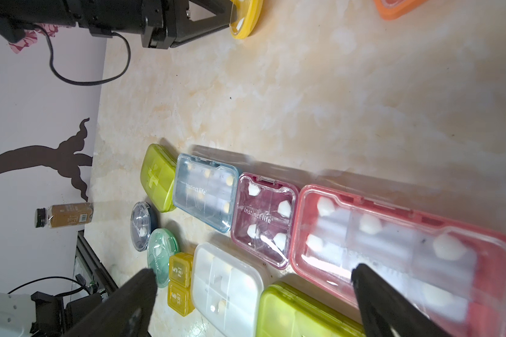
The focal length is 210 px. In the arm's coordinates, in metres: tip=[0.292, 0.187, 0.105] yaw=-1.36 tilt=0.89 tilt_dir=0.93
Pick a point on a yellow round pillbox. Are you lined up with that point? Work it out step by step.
Yellow round pillbox: at (247, 14)
Where the gripper would land, going straight down: (321, 249)
Error right in the picture ≈ -0.067 m
Error up in the picture ≈ 0.221 m
Picture right, in the arm's axes = (cos(yaw), sin(yaw)) = (cos(-1.36), sin(-1.36)) = (0.209, -0.978)
Picture up, in the arm's axes = (-sin(yaw), cos(yaw)) = (0.978, 0.209)
Move = error right · picture right + error up · picture up = -0.067 · (0.209, -0.978) + 0.221 · (0.978, 0.209) = (0.202, 0.112) m
Goal = tip + move = (0.292, 0.187) + (0.202, 0.112) = (0.494, 0.299) m
Distance to move = √(0.202² + 0.112²) = 0.231 m
Lined up (within 0.02 m)? 0.231 ≥ 0.02, so no
